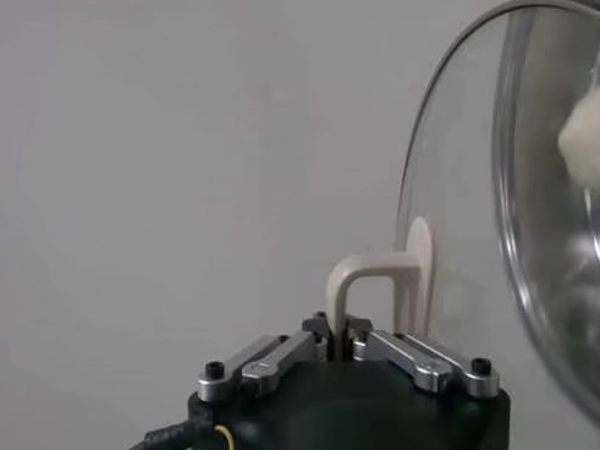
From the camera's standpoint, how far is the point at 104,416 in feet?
1.970

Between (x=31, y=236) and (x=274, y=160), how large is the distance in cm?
36.6

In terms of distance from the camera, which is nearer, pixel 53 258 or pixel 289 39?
pixel 289 39

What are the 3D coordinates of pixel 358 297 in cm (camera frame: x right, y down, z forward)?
(8.2, 10.2, 55.9)

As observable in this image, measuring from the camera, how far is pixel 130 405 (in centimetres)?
59.7

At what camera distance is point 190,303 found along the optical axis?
1.902ft

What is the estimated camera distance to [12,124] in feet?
1.882

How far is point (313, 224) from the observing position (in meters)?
0.557

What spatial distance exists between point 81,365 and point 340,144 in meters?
0.493

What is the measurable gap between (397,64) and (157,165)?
35.7 cm

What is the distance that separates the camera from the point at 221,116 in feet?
1.828

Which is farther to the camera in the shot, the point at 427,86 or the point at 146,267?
the point at 146,267

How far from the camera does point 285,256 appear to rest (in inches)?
22.20

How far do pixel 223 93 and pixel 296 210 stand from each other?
18.9cm

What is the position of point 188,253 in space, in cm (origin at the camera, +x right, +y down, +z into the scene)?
(-15.7, 4.1, 57.5)

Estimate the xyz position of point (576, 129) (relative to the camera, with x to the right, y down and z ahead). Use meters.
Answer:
(0.187, -0.065, 0.264)

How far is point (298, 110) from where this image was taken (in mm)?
548

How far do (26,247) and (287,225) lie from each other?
378mm

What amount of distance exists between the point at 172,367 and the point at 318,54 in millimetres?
487

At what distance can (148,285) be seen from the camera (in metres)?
0.582
